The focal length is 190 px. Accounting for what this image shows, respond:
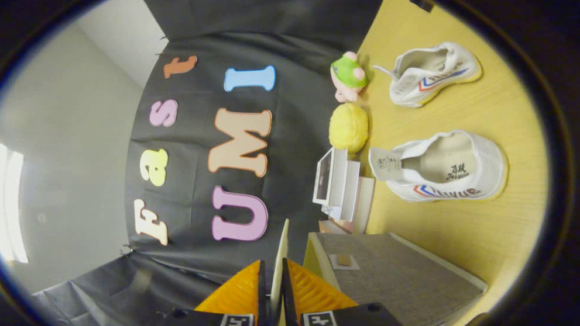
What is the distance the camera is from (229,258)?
36.37 inches

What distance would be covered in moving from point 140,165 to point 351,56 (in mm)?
1344

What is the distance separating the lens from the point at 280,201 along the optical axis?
37.01 inches

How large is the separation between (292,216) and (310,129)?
0.513 meters

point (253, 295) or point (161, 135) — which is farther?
point (161, 135)

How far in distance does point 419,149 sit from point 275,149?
31.41 inches

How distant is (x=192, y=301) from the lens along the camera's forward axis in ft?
2.161

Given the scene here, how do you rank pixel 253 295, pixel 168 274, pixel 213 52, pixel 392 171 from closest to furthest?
pixel 253 295
pixel 392 171
pixel 168 274
pixel 213 52

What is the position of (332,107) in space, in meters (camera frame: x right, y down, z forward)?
(0.222, -0.334, 0.937)

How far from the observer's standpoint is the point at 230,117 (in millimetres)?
980

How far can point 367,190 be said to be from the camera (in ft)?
1.484

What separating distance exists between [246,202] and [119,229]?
1389 millimetres

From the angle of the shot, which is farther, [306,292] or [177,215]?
[177,215]

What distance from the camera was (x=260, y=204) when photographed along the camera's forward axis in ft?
3.086

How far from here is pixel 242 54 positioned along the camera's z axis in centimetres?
99.4

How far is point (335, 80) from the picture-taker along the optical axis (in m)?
0.621

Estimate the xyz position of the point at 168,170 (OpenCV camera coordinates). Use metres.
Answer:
(-0.719, 0.032, 0.977)

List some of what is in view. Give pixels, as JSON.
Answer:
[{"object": "wooden table", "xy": [502, 226]}]
